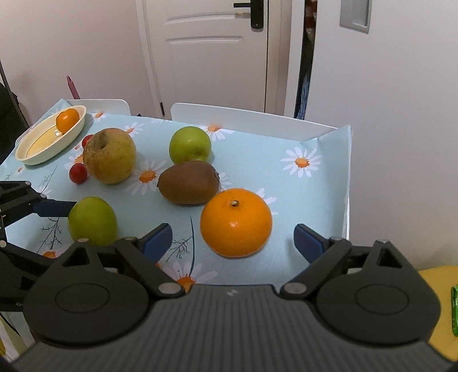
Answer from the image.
[request] For my lab report, what is the width of the orange at pixel (236, 221) in centimeters?
[reply] I'd estimate 6.1 centimeters.
[request] Estimate the camera's range to the green fruit at pixel (93, 220). (in centimeters)
[reply] About 16.3 centimeters from the camera.
[request] What is the distance between the camera and the orange at pixel (236, 221) in centimeters?
[reply] I'd estimate 16.3 centimeters.
